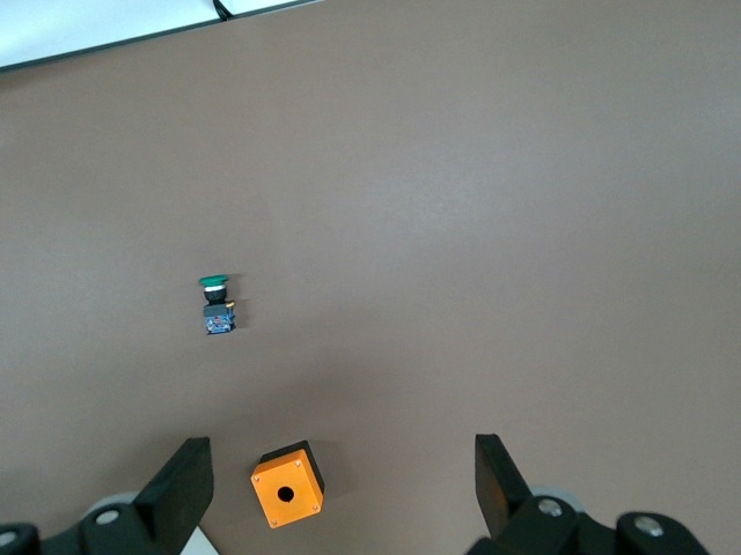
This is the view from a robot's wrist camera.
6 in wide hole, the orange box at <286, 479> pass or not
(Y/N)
Y
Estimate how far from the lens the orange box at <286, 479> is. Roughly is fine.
23 in
